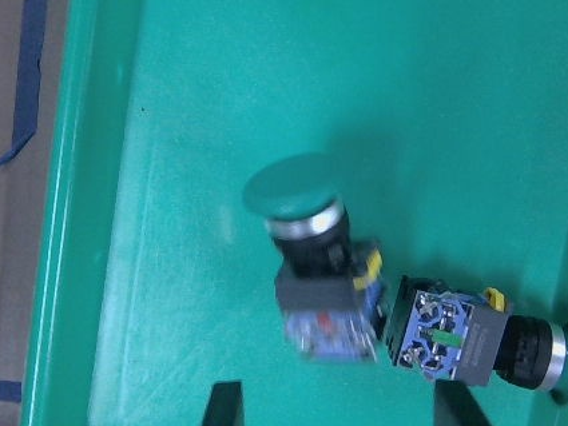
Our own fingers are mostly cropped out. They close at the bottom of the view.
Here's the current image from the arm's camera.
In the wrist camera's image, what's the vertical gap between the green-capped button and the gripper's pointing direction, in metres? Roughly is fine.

0.05 metres up

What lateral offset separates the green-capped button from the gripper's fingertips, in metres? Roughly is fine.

0.01 metres to the left

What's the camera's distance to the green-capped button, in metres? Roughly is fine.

0.23 metres

